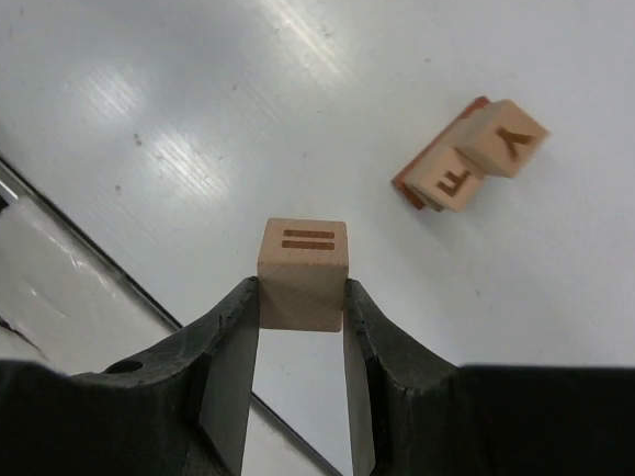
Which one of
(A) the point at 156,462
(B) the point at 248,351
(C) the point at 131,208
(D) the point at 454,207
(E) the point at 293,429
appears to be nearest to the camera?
(A) the point at 156,462

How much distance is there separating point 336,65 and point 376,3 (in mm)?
51

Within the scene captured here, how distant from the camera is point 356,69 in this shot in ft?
1.034

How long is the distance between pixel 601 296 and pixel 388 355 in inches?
13.70

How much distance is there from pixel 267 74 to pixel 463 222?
0.187m

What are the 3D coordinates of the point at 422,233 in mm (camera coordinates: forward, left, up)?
(340, -83, 4)

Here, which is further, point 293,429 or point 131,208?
point 293,429

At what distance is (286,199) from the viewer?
0.334m

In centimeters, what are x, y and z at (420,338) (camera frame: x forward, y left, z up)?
(35.8, -8.6, -8.3)

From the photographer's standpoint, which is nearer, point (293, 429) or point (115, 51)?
point (115, 51)

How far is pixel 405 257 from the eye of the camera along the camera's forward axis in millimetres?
344

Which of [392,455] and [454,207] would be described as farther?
[454,207]

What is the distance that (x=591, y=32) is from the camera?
31.0cm

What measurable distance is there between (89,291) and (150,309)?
1.97 inches

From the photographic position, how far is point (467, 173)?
25.6 centimetres

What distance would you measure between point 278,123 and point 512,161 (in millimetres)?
170

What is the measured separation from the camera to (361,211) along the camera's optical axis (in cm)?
33.6

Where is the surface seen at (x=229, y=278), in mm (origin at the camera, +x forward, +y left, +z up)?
(346, 70, -32)

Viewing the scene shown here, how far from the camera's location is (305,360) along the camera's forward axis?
1.185ft

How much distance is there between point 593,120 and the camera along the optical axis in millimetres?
323

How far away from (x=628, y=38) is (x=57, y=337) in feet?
1.632

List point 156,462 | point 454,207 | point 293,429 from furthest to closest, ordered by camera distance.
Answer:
point 293,429 → point 454,207 → point 156,462

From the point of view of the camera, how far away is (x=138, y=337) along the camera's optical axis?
0.351 m
